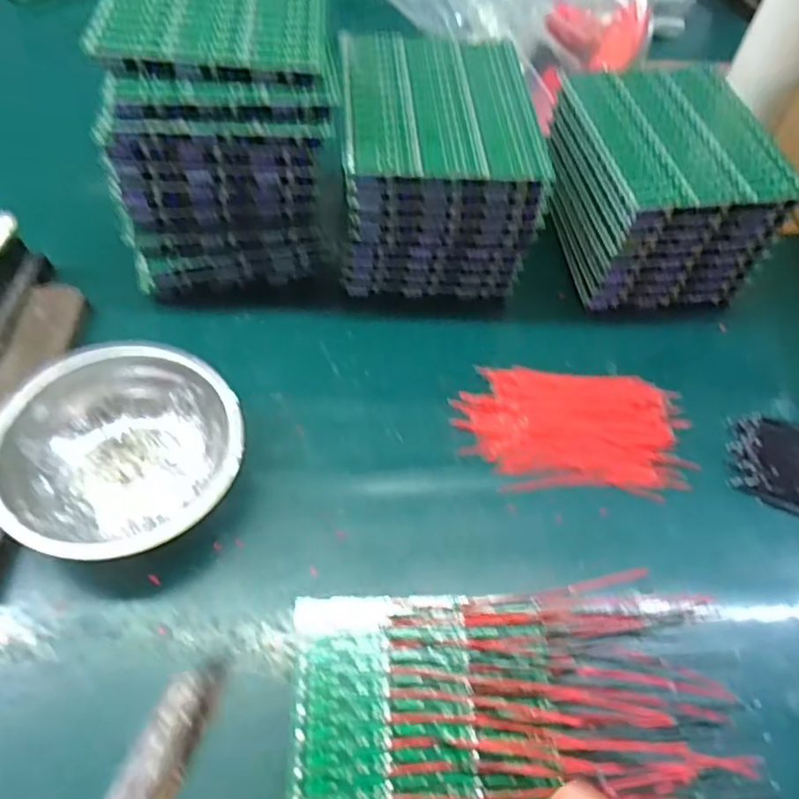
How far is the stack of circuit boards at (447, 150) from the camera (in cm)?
45.9
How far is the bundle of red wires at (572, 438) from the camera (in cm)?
41.0
